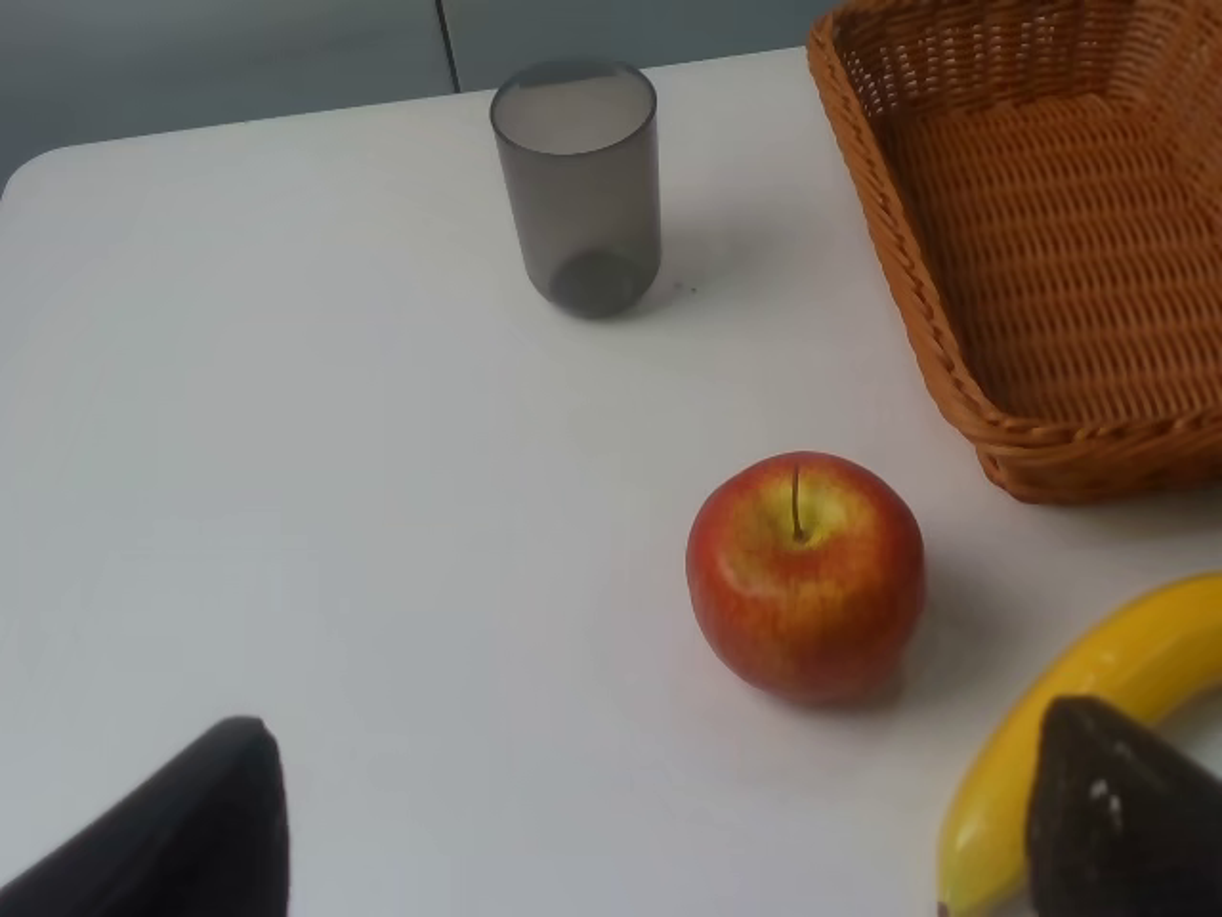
[request] If columns are counted from the image's right edge, is the grey translucent cup's column number minus the red apple's negative or positive?
[reply] positive
[request] If paint floods the photo upward from the bottom, does the grey translucent cup stay clear of it longer than the banana?
[reply] yes
[request] If the red apple were moved halfway toward the banana, would it then be left of the banana in the camera's view?
[reply] yes
[request] If this photo were mirrored top-to-bottom, would the banana appear on the right or left of the grey translucent cup?
[reply] right
